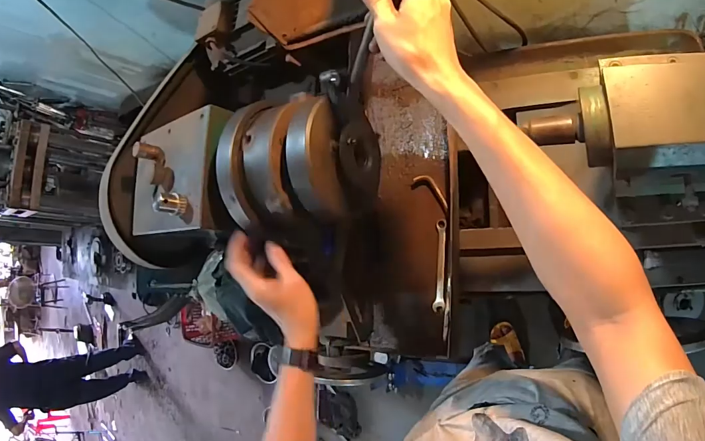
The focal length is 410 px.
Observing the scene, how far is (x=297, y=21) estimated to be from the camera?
21.66 inches

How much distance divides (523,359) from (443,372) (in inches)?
10.90

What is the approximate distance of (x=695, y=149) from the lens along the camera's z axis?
236 mm

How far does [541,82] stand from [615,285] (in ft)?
1.299

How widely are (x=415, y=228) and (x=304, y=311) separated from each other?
23.4 cm

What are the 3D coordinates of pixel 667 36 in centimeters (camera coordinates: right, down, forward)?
(64.1, -39.0, 59.1)

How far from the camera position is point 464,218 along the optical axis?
0.592 meters

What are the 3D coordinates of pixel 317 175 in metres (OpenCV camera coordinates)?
(-0.037, -0.048, 0.430)

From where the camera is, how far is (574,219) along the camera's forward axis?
0.851ft

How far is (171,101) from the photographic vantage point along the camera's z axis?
755mm

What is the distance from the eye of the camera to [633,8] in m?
0.809

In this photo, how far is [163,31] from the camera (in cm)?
112.3

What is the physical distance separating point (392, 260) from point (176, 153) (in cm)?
36.1

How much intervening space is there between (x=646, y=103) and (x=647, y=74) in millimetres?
29

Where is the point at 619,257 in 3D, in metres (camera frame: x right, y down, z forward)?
(0.189, 0.026, 0.245)

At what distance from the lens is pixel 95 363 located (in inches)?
86.10

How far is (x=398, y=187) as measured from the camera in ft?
2.082
